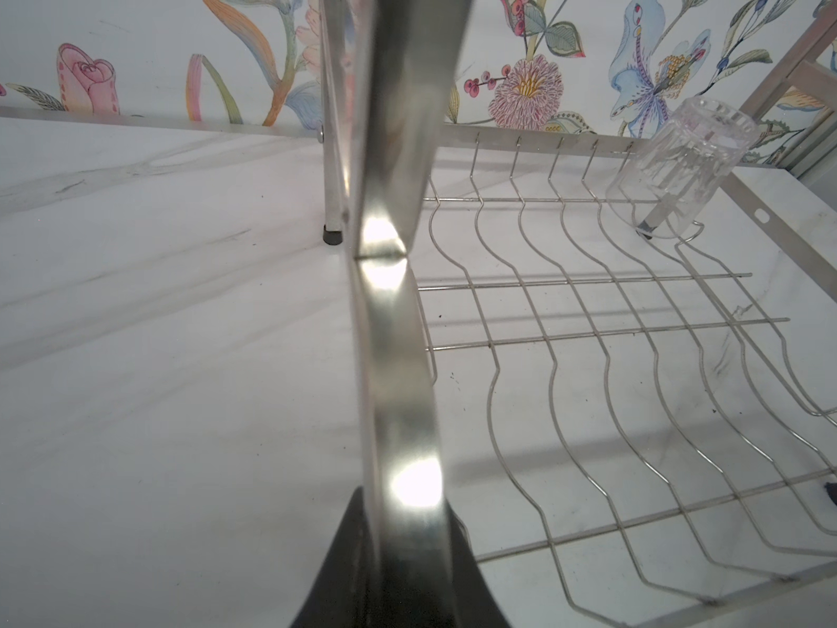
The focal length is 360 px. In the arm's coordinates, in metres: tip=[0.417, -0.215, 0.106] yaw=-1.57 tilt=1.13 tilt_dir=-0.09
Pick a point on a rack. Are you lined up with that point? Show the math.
Rack: pixel (584, 343)
Going straight down, the gripper lands at: (396, 511)
Gap right in the image ≈ 0.154 m
Gap up in the image ≈ 0.117 m
Image right, in the arm's axes = (cos(yaw), sin(yaw)) = (cos(-1.57), sin(-1.57)) = (0.001, -1.000)
Image up, in the arm's axes = (-sin(yaw), cos(yaw)) = (1.000, 0.001)
Move = gap right × image right + gap up × image up = 0.154 × (0.001, -1.000) + 0.117 × (1.000, 0.001) = (0.117, -0.154) m
Target = tip + move = (0.417, -0.215) + (0.117, -0.154) = (0.534, -0.369) m
Length of the move = √(0.117² + (-0.154)²) = 0.193 m
Lined up (within 0.02 m)? 0.193 ≥ 0.02, so no
